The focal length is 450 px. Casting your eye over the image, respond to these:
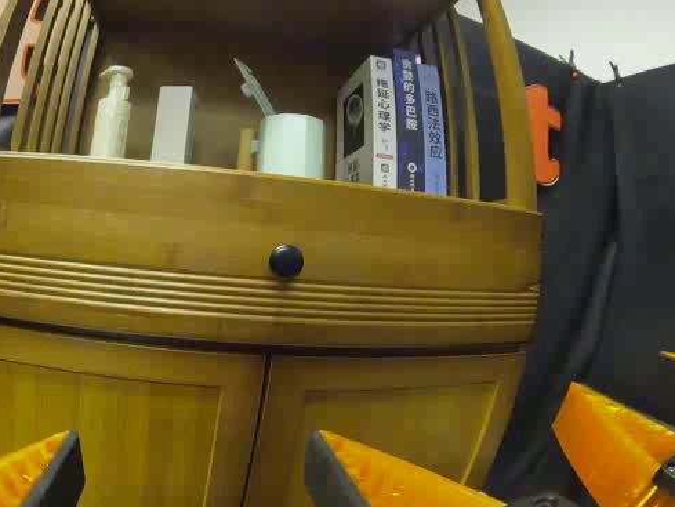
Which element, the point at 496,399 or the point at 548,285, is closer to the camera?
the point at 496,399

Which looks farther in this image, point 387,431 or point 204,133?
point 204,133

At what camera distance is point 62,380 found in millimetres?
258

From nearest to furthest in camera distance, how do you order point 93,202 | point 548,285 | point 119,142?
point 93,202
point 119,142
point 548,285

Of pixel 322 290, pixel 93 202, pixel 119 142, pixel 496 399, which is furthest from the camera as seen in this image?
pixel 119 142

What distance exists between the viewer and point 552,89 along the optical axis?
0.95m

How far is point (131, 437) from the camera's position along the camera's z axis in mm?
278

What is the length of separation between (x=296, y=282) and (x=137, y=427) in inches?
6.70

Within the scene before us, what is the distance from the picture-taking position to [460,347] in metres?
0.37

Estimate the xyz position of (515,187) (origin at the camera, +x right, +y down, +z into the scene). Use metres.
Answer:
(0.187, -0.071, 0.425)

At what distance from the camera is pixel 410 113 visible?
548 millimetres

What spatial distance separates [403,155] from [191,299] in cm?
35.5

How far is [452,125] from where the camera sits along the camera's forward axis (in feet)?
1.79

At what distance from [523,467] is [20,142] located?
3.764 feet

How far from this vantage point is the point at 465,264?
361 millimetres

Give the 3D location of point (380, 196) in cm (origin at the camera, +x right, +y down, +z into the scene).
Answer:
(3.4, -4.8, 33.5)

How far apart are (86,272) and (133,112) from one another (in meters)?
0.46

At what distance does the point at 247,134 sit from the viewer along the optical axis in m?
0.52

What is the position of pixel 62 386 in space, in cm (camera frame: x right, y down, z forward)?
(-18.8, 11.4, 25.8)

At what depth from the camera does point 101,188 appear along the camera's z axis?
265 mm

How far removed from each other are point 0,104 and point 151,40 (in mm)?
399

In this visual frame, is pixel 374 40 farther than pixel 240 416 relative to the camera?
Yes

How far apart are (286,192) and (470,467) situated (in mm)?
355
